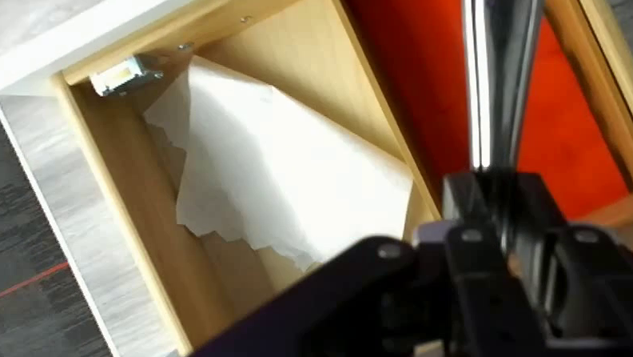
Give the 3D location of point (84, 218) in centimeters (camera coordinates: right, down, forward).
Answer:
(-51.5, 8.7, 140.2)

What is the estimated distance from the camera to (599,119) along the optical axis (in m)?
0.427

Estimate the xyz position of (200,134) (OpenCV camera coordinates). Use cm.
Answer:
(-9.7, -3.7, 51.3)

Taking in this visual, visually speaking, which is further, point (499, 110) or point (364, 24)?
point (364, 24)

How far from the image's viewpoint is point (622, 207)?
0.408m

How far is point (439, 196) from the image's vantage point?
0.455 meters

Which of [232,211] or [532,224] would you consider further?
[232,211]

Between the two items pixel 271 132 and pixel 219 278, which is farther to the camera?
pixel 219 278

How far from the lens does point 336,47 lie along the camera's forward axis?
0.486 meters

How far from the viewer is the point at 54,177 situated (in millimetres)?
1407

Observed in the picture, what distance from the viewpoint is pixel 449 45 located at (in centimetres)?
44.8

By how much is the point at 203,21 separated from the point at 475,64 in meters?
0.326

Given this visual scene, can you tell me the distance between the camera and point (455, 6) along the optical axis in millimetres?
443

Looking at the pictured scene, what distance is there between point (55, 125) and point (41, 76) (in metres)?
1.019

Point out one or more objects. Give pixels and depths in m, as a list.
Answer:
- red-floored box (408, 26): 0.456 m
- knife (503, 46): 0.149 m

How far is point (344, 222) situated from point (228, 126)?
12.6cm

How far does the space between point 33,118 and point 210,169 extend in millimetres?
1045

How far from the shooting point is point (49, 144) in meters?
1.402
